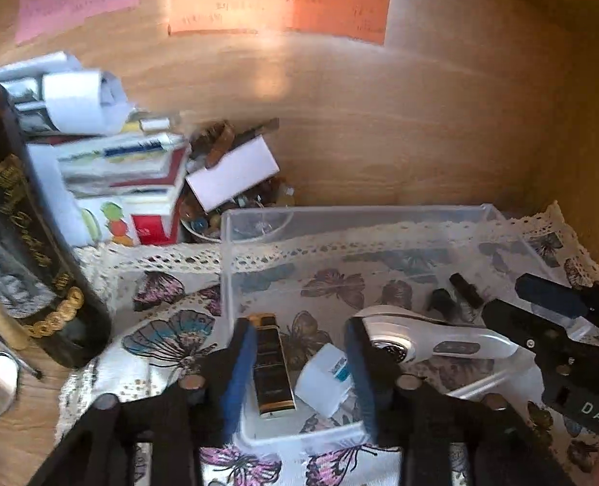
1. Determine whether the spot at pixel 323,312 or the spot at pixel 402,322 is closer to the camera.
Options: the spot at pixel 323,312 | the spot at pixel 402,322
the spot at pixel 402,322
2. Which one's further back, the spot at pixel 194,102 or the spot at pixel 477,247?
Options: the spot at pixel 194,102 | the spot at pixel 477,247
the spot at pixel 477,247
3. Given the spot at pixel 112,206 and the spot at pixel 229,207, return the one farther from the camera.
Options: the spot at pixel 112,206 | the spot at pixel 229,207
the spot at pixel 229,207
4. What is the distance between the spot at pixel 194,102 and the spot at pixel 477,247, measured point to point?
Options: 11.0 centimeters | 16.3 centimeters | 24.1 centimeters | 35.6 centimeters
35.6 centimeters
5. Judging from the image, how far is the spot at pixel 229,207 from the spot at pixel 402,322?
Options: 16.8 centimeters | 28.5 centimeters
16.8 centimeters
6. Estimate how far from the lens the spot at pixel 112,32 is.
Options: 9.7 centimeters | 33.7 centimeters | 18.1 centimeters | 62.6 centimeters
18.1 centimeters
